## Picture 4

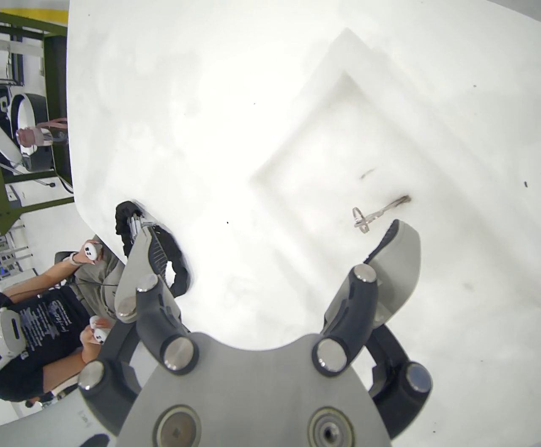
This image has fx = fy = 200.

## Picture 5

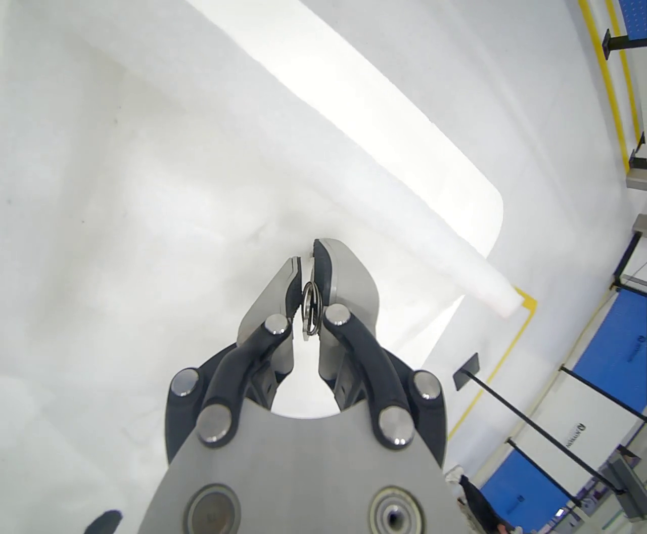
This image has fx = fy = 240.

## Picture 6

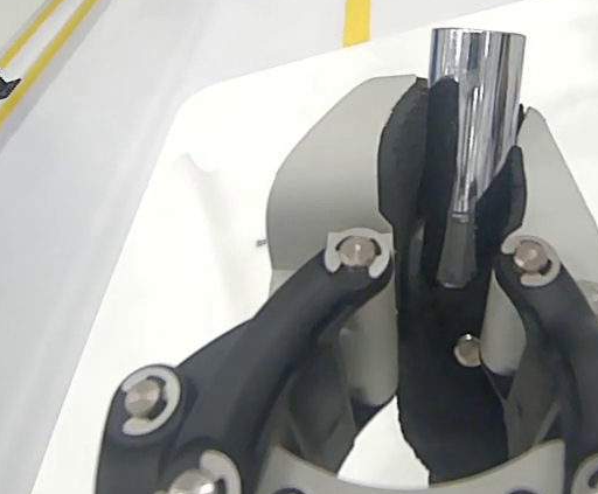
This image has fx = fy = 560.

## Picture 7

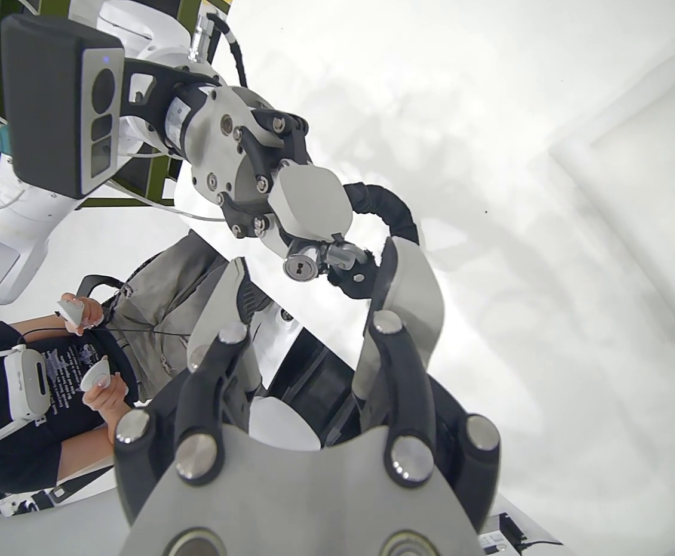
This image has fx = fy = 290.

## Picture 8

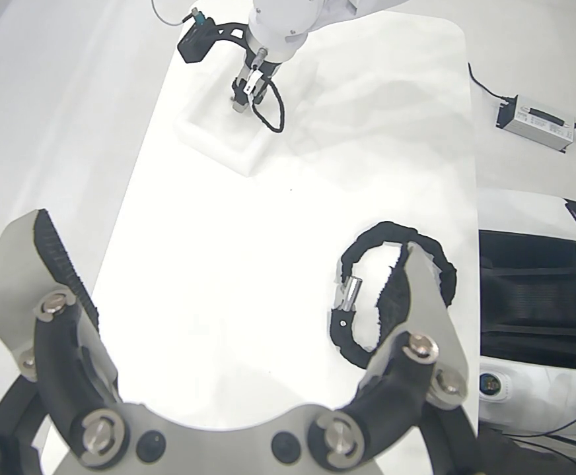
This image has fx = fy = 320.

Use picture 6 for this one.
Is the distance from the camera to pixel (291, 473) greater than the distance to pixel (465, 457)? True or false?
False.

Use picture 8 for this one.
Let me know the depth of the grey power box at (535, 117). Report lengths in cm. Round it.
Maybe 138 cm.

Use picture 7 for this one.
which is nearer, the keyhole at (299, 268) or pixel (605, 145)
Looks like the keyhole at (299, 268).

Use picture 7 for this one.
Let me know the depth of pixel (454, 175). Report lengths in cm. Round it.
Looks like 36 cm.

